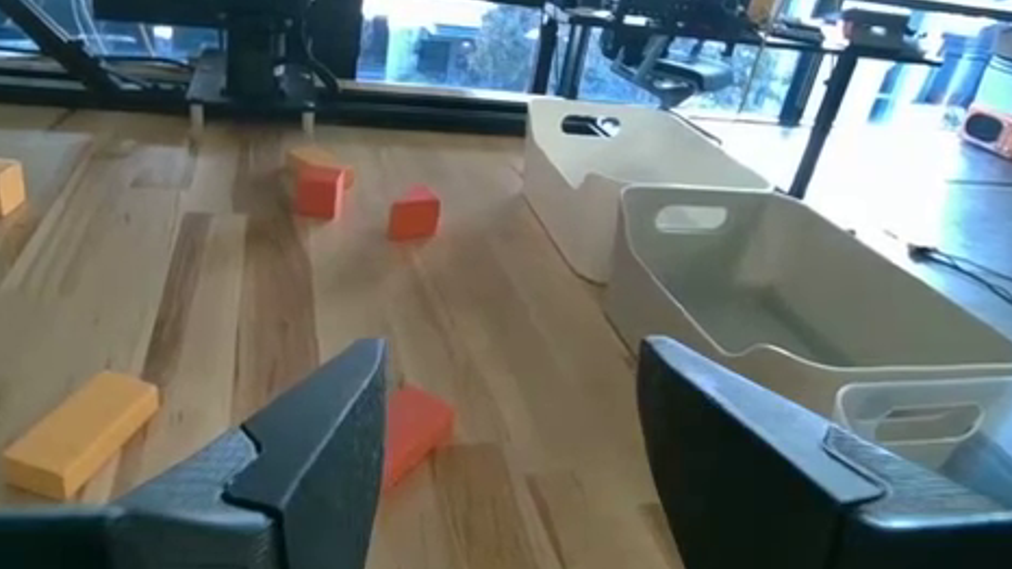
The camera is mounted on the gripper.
**What length does the yellow block located at (57, 457) have?**
close to 6.2 centimetres

**distance camera the red block located at (420, 413)**
Approximately 33.4 centimetres.

